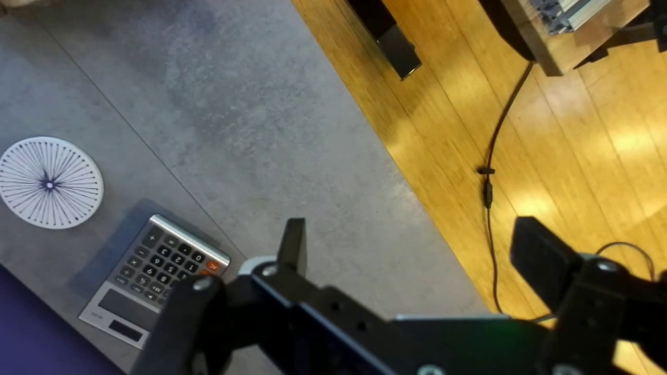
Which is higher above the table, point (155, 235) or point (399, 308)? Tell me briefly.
Of point (155, 235) and point (399, 308), point (155, 235) is higher.

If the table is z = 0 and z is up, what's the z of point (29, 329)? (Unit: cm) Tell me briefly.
Point (29, 329) is 2 centimeters above the table.

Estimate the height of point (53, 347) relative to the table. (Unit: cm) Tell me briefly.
Measured up from the table, point (53, 347) is at 2 centimeters.

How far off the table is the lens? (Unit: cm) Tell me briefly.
The camera is 46 centimeters above the table.

